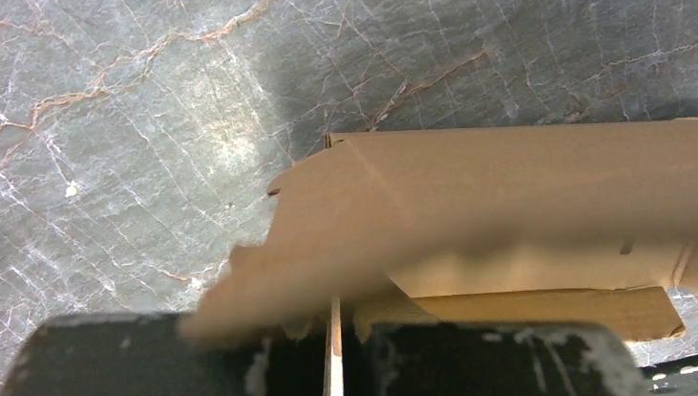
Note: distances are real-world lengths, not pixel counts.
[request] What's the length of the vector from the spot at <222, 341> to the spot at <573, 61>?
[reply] 15.7 centimeters
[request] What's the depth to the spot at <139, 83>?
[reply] 13.8 centimeters
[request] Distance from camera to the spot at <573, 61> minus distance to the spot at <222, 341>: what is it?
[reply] 11.4 centimeters
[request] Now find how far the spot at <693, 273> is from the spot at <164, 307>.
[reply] 23.2 centimeters
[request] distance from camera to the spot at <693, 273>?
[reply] 18.4 centimeters
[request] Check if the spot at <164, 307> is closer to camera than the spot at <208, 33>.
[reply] No
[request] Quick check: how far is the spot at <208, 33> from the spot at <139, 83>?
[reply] 3.0 centimeters
